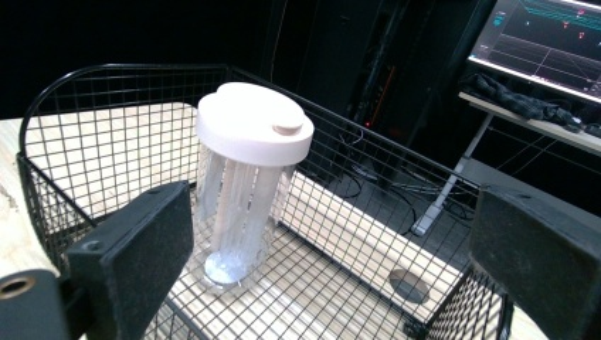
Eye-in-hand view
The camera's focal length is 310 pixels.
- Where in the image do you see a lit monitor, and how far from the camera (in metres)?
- (549, 38), 1.40 meters
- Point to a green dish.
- I don't see any green dish in this image.
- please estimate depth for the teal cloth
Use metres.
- There isn't a teal cloth in this view.
